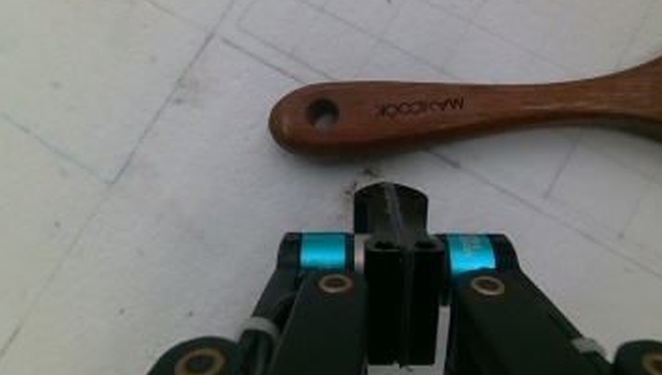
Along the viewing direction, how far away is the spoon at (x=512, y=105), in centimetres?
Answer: 11.6 centimetres
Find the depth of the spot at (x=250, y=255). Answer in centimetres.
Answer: 12.9 centimetres
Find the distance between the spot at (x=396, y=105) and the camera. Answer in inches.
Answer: 4.8 inches
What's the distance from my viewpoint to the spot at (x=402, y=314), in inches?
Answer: 3.0 inches
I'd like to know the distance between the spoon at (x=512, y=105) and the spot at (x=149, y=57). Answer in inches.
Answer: 4.8 inches
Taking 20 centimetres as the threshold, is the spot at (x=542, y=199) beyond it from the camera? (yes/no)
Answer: no
